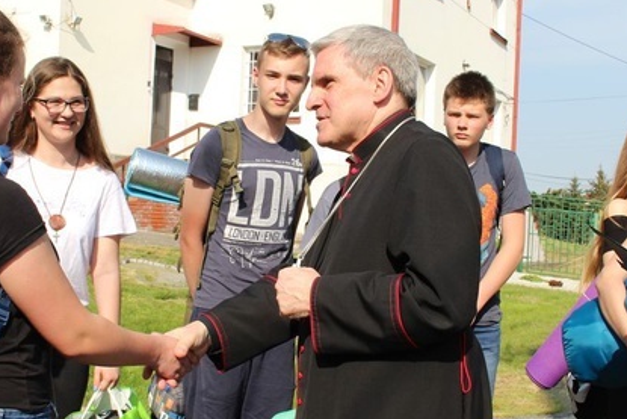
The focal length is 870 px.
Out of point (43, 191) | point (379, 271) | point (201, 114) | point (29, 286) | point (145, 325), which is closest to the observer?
point (29, 286)

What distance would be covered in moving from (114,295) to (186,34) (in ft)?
56.1

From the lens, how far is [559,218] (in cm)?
2127

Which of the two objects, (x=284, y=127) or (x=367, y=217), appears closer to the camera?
(x=367, y=217)

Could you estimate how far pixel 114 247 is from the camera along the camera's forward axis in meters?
3.80

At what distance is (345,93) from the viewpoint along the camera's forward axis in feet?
8.29

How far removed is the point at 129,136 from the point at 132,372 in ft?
43.4

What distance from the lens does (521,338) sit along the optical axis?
33.6ft

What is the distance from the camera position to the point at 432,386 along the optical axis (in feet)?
7.45

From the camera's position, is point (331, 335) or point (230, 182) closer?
point (331, 335)

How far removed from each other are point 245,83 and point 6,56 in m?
18.3

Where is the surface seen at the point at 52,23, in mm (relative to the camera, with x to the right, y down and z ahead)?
(-5379, -3821, 17769)

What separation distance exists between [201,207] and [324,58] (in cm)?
157

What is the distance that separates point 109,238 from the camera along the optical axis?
3794 mm

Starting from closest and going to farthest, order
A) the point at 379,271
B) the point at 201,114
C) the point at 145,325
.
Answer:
the point at 379,271 → the point at 145,325 → the point at 201,114

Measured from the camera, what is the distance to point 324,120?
8.60ft

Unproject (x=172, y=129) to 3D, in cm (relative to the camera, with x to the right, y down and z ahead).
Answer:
(-341, -194, 2101)

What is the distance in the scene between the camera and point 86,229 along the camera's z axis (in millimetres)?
3684

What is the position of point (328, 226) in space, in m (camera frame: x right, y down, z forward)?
(0.04, 0.05, 2.59)

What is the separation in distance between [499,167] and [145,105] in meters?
16.4

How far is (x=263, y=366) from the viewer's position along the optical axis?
3.85 meters

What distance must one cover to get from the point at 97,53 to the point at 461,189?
1738 centimetres

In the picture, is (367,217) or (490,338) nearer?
(367,217)
